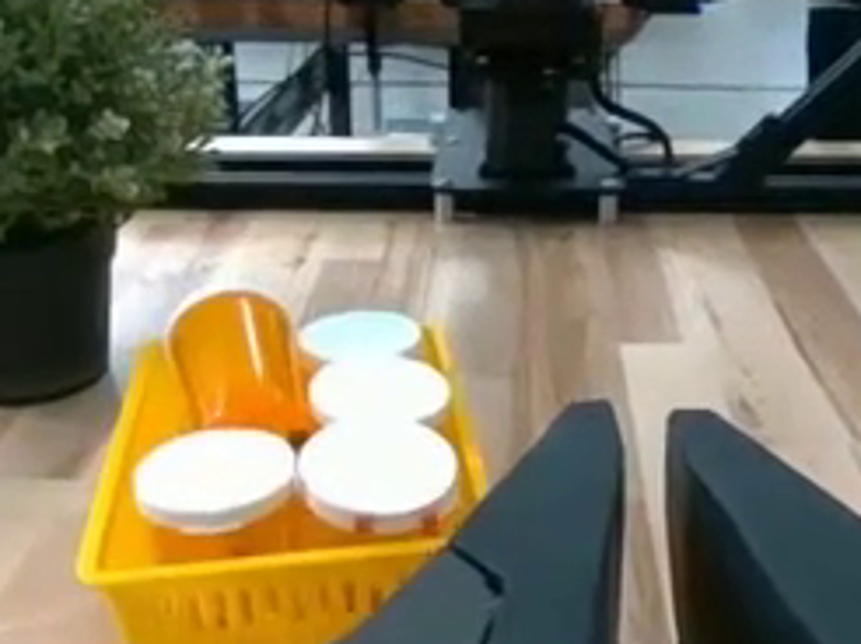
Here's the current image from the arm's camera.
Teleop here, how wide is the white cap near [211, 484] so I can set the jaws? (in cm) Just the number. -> 4.4
